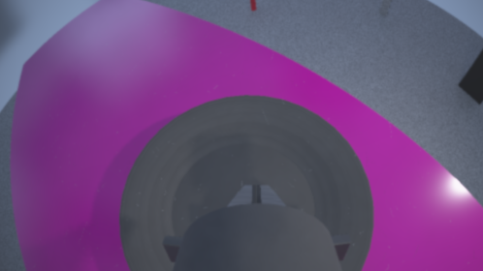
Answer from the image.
How far does the plate at pixel (231, 160) sit to either side of the jaws? Tell me briefly.
About 2.5 centimetres to the left, I think.
How far does pixel (64, 206) sit to either side of the jaws? Tell me briefly.
About 26.1 centimetres to the left, I think.
How far does pixel (235, 105) sit to either side of the jaws? Tell me briefly.
About 2.2 centimetres to the left, I think.
